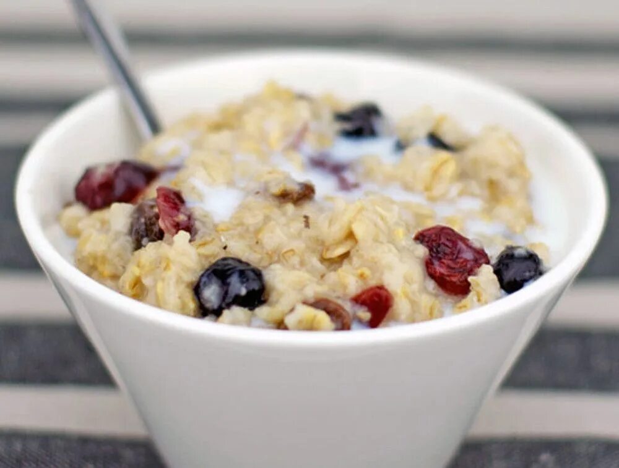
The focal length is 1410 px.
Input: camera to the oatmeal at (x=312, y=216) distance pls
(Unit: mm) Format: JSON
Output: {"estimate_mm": 284}
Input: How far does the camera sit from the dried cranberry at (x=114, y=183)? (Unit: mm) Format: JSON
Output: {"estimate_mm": 301}
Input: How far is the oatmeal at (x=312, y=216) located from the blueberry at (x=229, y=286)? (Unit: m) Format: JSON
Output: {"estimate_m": 0.030}
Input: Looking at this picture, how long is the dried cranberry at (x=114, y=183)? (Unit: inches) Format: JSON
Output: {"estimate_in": 0.7}
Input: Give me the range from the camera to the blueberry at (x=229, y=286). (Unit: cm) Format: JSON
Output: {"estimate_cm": 26.2}
